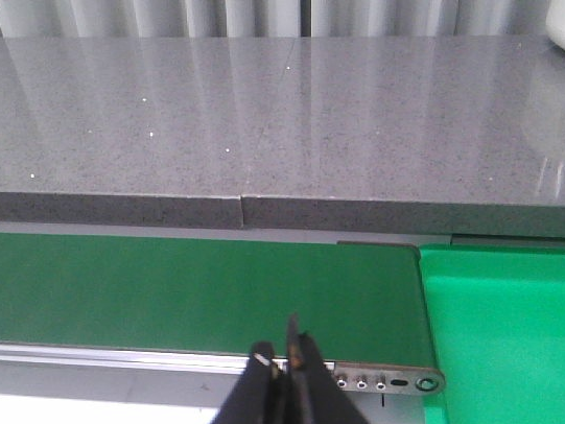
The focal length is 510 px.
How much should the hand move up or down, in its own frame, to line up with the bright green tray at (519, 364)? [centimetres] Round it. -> 20 centimetres down
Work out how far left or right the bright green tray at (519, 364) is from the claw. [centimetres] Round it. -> 22 centimetres right
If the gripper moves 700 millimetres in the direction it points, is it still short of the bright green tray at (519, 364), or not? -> no
